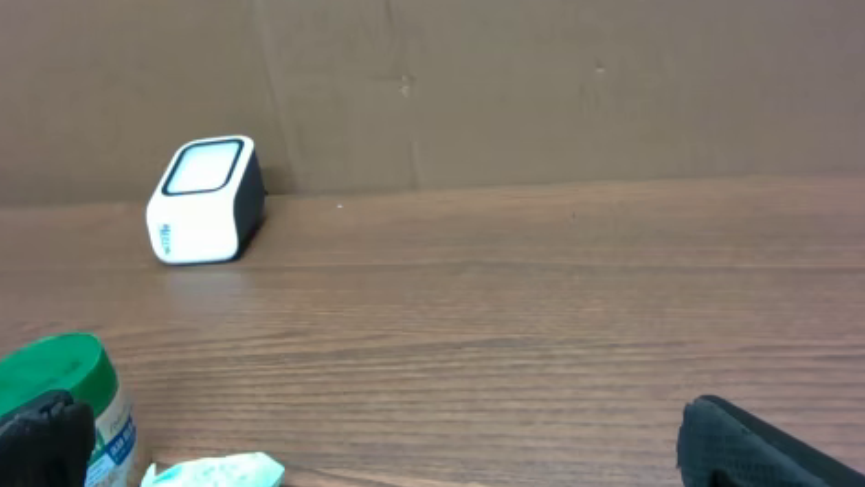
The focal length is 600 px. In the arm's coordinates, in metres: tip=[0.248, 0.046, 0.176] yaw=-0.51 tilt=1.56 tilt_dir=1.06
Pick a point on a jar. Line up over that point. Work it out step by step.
Jar: at (61, 362)
Spot straight below the gripper: below the picture
Gap right in the picture ≈ -0.197 m
Gap up in the picture ≈ 0.174 m
Picture right, in the arm's axes = (cos(yaw), sin(yaw)) = (cos(-0.51), sin(-0.51)) = (0.873, -0.488)
Picture up, in the arm's axes = (-sin(yaw), cos(yaw)) = (0.488, 0.873)
Move = gap right · picture right + gap up · picture up = -0.197 · (0.873, -0.488) + 0.174 · (0.488, 0.873) = (-0.087, 0.248) m
New position = tip + move = (0.248, 0.046) + (-0.087, 0.248) = (0.161, 0.294) m
Distance to move = √((-0.087)² + 0.248²) = 0.263 m
Lined up already (within 0.02 m)? 0.263 ≥ 0.02, so no
